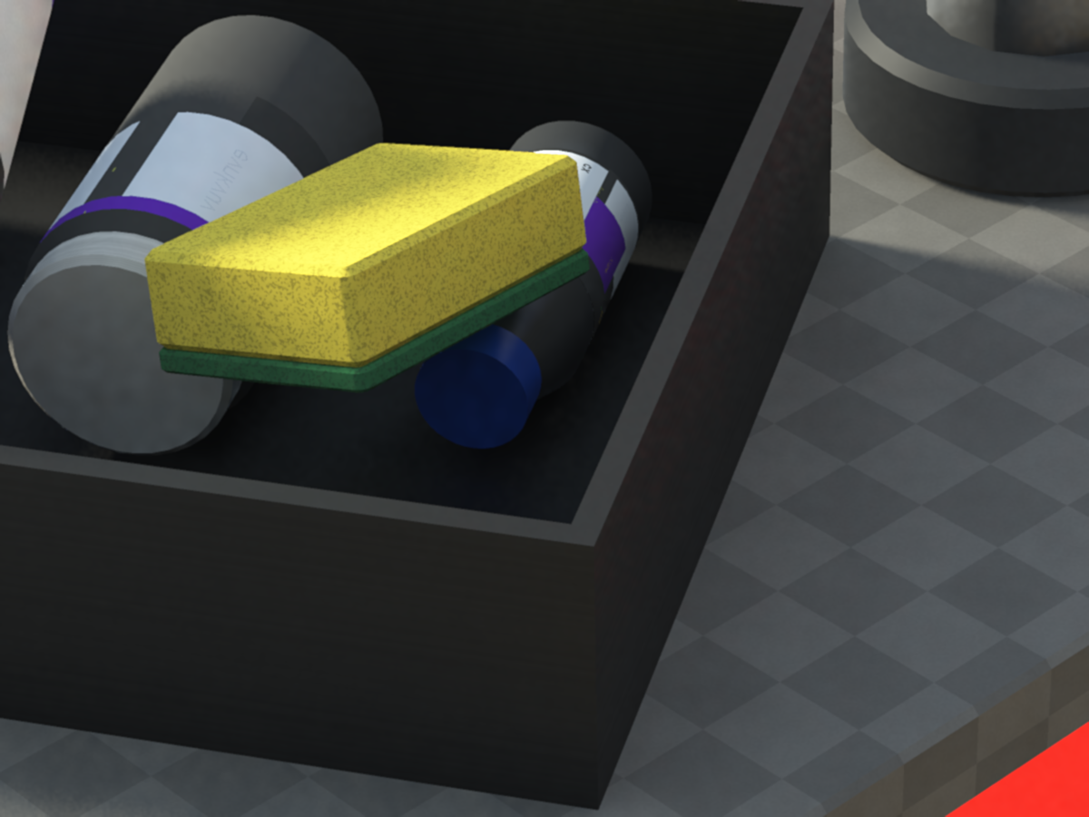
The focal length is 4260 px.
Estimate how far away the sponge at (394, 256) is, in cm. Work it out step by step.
True size ≈ 11.7 cm
Opposite edges: (160, 366), (577, 171)
Apparent size = √((577 - 160)² + (366 - 171)²) = 460 px
Depth = focal length · true size / apparent size = 4260 · 11.7 / 460 = 108.4 cm
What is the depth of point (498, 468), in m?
1.093
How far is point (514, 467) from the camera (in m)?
1.094
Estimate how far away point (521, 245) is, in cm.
105.2
